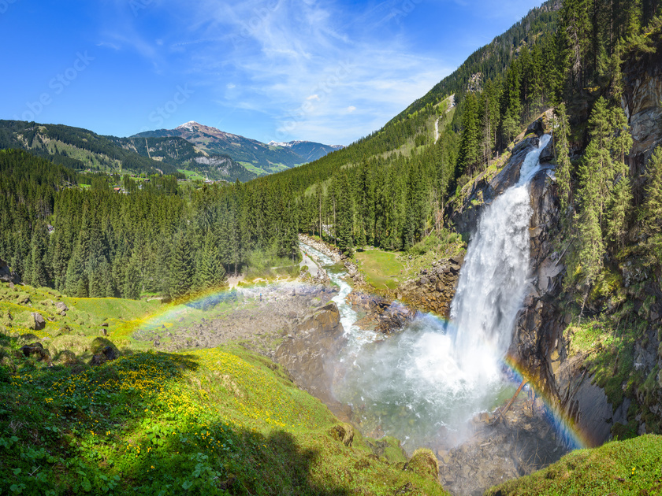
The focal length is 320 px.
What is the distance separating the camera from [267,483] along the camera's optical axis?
1032 centimetres

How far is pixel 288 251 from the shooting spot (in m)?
63.6

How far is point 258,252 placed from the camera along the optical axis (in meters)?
64.1

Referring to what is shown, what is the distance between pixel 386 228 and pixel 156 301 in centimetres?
4472

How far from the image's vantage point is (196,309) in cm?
4782

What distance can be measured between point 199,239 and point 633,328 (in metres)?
58.3

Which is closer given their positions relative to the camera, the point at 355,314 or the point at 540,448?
the point at 540,448

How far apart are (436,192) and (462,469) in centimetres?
5872

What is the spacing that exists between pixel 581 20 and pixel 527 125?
74.5ft

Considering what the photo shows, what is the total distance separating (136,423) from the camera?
33.4 ft

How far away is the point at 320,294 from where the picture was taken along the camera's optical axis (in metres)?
49.4

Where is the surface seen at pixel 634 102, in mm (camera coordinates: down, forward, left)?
(-10485, 21335, -21930)

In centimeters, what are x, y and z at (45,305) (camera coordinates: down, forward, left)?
(531, 3147, 2598)

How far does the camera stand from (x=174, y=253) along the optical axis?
177 feet

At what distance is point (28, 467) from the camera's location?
22.4ft

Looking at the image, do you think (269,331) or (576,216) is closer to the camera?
(576,216)

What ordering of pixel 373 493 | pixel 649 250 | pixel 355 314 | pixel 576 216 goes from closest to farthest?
pixel 373 493 → pixel 649 250 → pixel 576 216 → pixel 355 314

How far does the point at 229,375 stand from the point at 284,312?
25508 mm

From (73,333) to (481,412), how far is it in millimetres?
31198

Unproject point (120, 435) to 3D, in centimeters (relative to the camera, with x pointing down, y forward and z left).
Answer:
(518, 930, 574)

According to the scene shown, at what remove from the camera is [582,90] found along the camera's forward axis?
28175 mm

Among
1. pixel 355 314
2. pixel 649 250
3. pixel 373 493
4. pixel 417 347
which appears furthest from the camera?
pixel 355 314

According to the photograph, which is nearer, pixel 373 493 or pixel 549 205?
pixel 373 493
